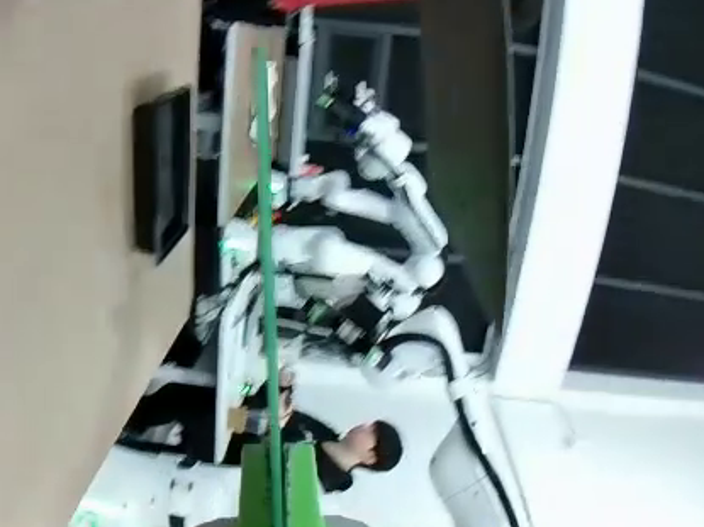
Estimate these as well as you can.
Is the point at column 613, row 499 nearer than 3 m to the camera or not?
no
In this image, which is closer: the point at column 428, row 336 or the point at column 645, row 414?
the point at column 428, row 336
Pick the nearer of the point at column 223, row 283 and the point at column 679, row 375.
the point at column 223, row 283
What's nearer the camera in this picture, the point at column 350, row 38 or the point at column 692, row 390?
the point at column 350, row 38
